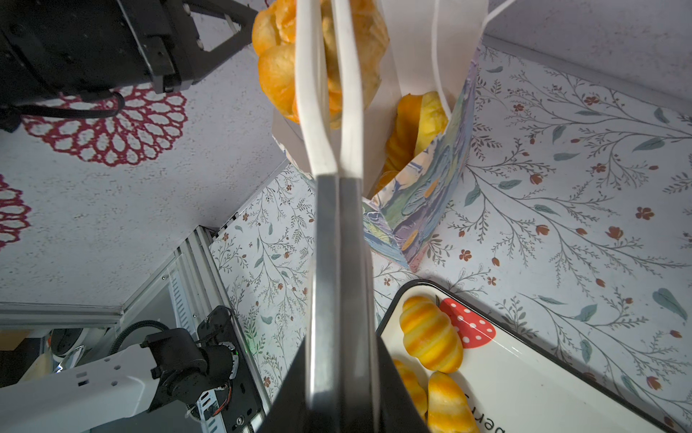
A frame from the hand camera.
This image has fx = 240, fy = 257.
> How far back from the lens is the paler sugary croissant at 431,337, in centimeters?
It's about 29.8 cm away.
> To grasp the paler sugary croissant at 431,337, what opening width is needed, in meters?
About 0.065 m across.
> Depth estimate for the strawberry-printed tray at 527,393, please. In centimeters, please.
28.5 cm.
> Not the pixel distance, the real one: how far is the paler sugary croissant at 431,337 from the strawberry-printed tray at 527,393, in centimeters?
Around 12.3 cm.
